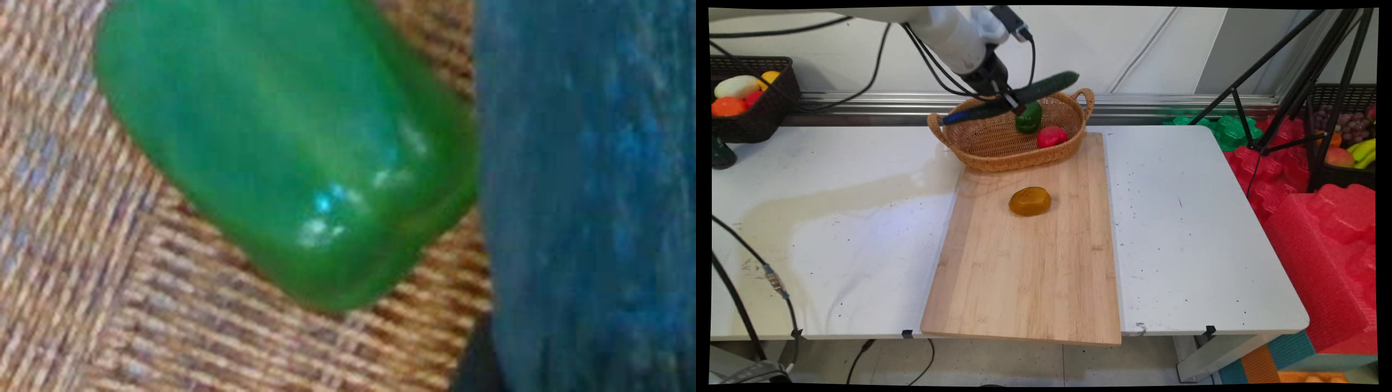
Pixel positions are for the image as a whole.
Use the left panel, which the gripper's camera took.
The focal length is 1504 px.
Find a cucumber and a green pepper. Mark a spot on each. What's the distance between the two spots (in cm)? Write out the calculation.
Cucumber: at (637, 33), depth ≈ 14.4 cm
Green pepper: at (290, 108), depth ≈ 31.6 cm
Gap across the image ≈ 3.9 cm
Depth gap = 31.6 − 14.4 = 17.2 cm
Distance = √(gap across the image² + depth gap²) = √(3.9² + 17.2²) = 17.6 cm
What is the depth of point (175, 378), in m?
0.37
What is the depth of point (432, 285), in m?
0.36
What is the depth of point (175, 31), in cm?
32.4
